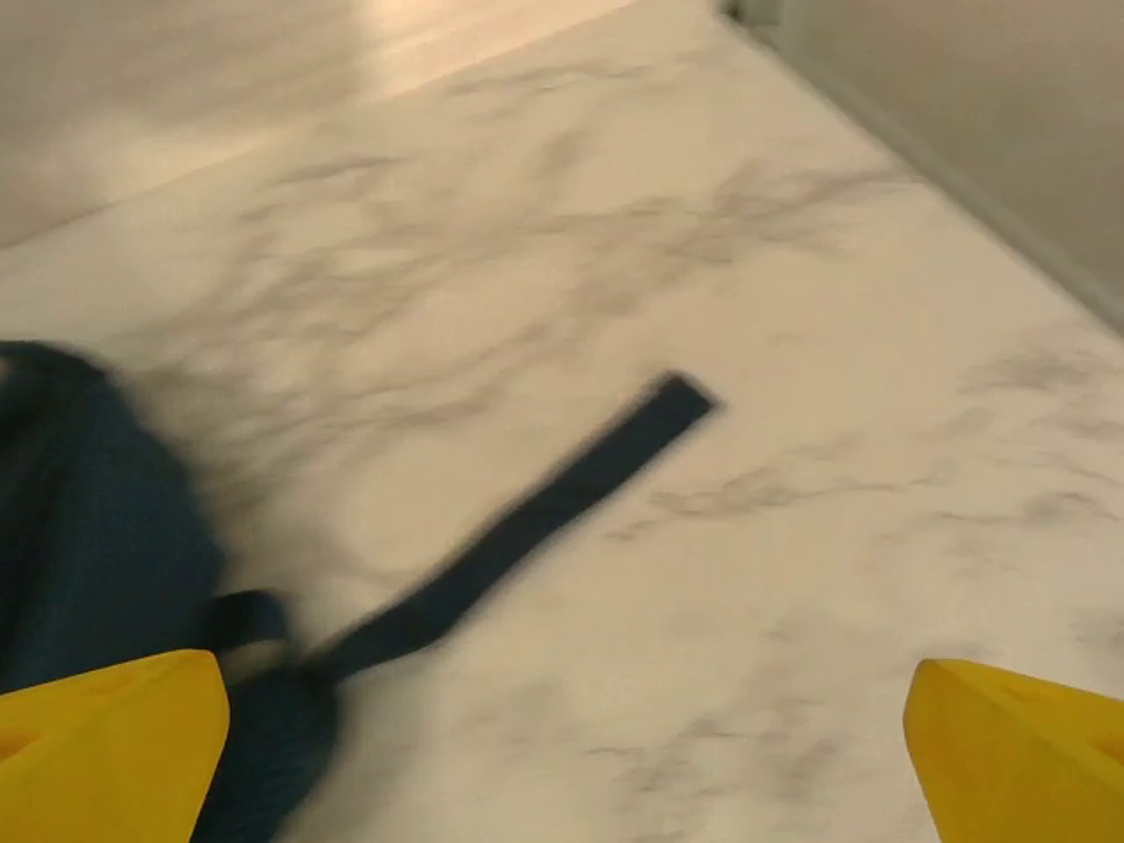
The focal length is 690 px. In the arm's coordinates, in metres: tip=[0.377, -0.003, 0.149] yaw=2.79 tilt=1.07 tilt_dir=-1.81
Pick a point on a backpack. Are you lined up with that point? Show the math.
Backpack: pixel (111, 557)
Where the gripper would land if it went straight down: (655, 817)
Error right in the picture: about -0.153 m
Error up in the picture: about 0.064 m
Picture right, in the arm's axes = (cos(yaw), sin(yaw)) = (cos(2.79), sin(2.79)) = (-0.939, 0.344)
Picture up, in the arm's axes = (-sin(yaw), cos(yaw)) = (-0.344, -0.939)
Move = error right * picture right + error up * picture up = -0.153 * (-0.939, 0.344) + 0.064 * (-0.344, -0.939) = (0.122, -0.113) m
New position = tip + move = (0.377, -0.003) + (0.122, -0.113) = (0.499, -0.116) m
Distance to move = sqrt(0.122^2 + (-0.113)^2) = 0.166 m
Lined up (within 0.02 m)? 0.166 >= 0.02, so no
